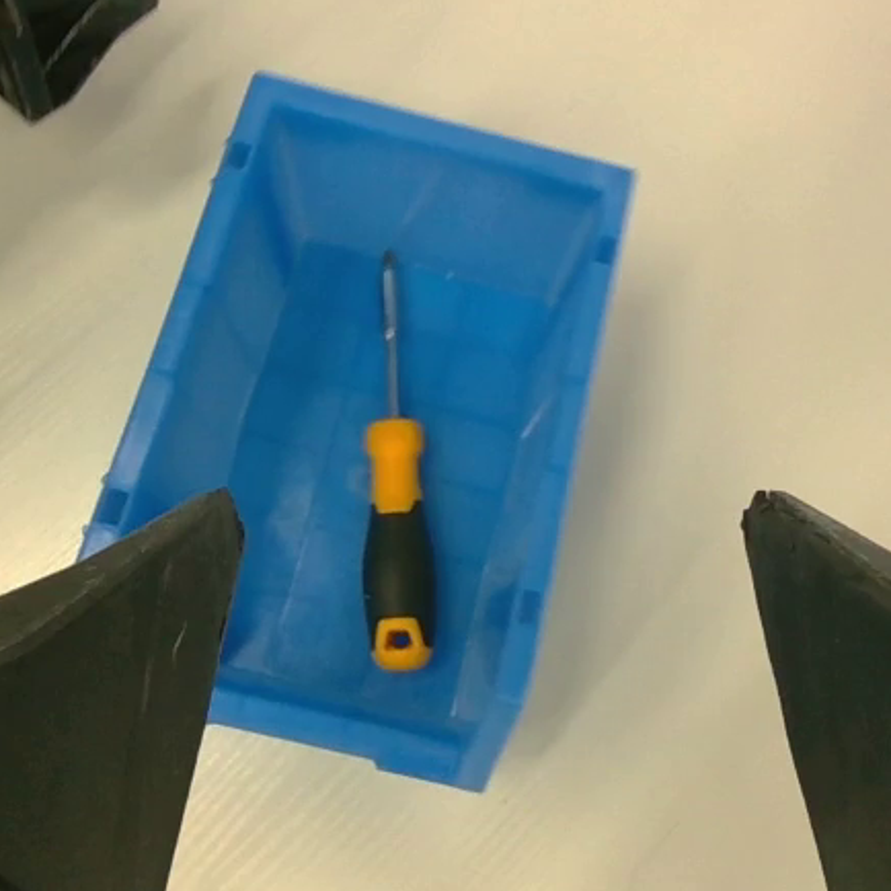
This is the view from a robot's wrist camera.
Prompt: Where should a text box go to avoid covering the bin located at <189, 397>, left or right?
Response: right

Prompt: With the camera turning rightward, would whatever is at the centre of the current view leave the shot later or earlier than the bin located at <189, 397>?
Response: later

